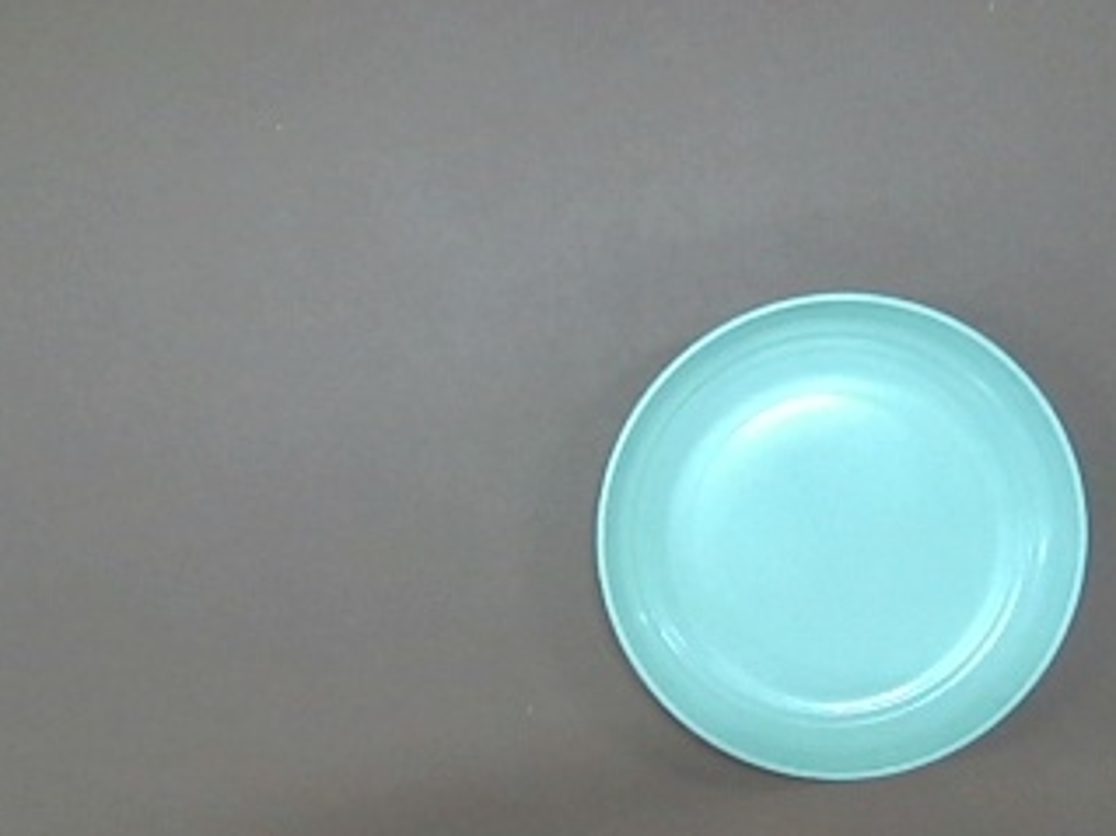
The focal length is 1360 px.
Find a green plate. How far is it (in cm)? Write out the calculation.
Pixel: (841, 508)
Edge pixels: (599, 536), (1086, 536)
Span in pixels = 1086 − 599 = 487 px
True span ≈ 19.6 cm
Depth = focal length × true span / span in pixels = 1360 × 19.6 / 487 = 54.7 cm
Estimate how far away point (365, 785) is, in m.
0.588
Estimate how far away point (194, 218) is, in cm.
57.4
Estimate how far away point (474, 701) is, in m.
0.583
